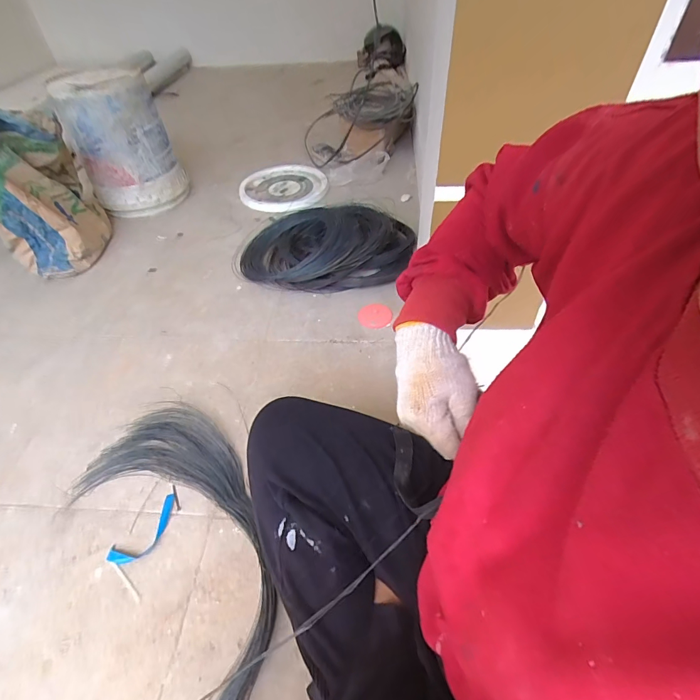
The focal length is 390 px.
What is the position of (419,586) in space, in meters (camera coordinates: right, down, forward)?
(0.065, 0.222, 0.369)

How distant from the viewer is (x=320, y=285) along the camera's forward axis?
0.946 metres

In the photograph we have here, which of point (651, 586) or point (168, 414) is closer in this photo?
point (651, 586)

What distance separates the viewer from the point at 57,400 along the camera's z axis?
76.0 centimetres

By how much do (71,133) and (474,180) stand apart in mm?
1094

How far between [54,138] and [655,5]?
1.104 metres

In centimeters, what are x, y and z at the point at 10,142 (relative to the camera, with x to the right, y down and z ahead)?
(-69.8, -42.7, 80.8)

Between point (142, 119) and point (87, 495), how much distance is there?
874 mm

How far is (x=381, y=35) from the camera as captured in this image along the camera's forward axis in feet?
7.113

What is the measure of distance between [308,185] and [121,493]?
3.433 feet

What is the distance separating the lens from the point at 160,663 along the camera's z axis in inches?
19.87

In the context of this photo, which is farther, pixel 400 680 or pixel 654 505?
pixel 400 680

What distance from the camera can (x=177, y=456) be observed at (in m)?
0.684

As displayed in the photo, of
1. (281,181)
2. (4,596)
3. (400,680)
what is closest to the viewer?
(400,680)

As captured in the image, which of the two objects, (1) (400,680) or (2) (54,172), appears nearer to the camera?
(1) (400,680)

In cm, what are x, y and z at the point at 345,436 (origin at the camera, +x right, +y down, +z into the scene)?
(-0.5, 10.7, 48.7)

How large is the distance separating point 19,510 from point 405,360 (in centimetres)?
69.1

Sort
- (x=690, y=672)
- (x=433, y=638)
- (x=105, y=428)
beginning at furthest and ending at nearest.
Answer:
(x=105, y=428) > (x=433, y=638) > (x=690, y=672)

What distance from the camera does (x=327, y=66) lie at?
2.228m

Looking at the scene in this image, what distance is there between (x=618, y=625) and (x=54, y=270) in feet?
4.136

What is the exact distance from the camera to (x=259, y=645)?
0.499 meters

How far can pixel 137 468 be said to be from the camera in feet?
2.219

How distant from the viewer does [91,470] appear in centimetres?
67.3
